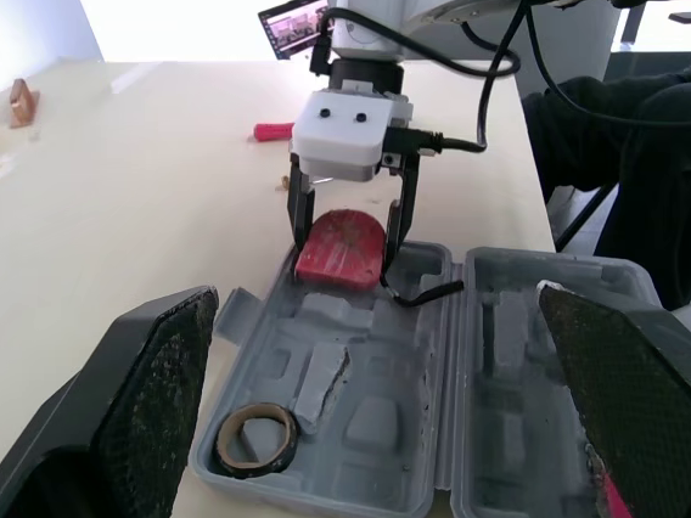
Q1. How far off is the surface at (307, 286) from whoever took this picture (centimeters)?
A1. Approx. 33.1 centimeters.

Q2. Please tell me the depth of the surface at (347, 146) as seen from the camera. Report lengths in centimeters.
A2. Approx. 25.0 centimeters.

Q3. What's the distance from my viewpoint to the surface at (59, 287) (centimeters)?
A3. Approx. 36.6 centimeters.

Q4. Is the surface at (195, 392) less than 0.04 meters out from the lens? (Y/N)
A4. N.

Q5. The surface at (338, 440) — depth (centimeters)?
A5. Approx. 24.4 centimeters.

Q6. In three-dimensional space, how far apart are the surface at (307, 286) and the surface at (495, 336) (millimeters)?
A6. Approx. 127 millimeters.

